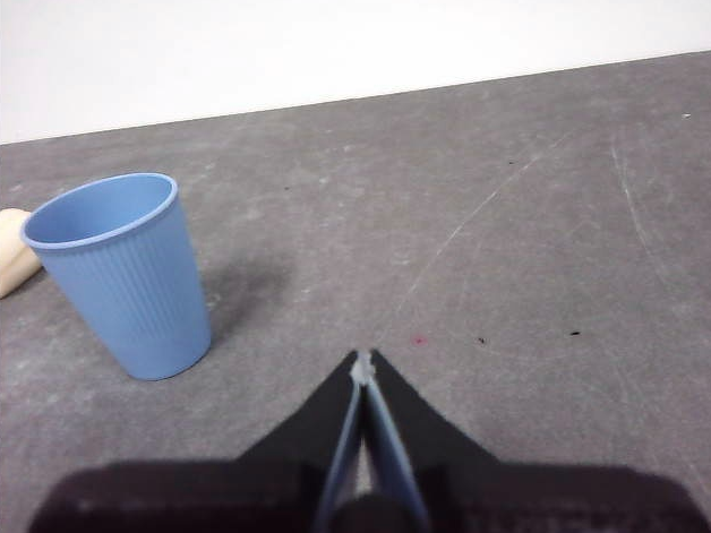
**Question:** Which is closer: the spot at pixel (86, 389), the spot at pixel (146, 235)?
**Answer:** spot at pixel (146, 235)

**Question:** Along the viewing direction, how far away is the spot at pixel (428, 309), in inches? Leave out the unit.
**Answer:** 12.9

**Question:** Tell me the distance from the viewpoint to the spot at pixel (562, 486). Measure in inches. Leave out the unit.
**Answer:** 2.2

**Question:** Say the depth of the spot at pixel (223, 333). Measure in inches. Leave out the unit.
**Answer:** 13.5

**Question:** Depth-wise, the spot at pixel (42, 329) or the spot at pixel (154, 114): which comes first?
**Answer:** spot at pixel (42, 329)

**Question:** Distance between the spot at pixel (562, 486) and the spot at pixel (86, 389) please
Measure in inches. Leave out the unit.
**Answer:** 12.9

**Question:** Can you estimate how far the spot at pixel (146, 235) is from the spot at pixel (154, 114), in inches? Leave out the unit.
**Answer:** 23.1

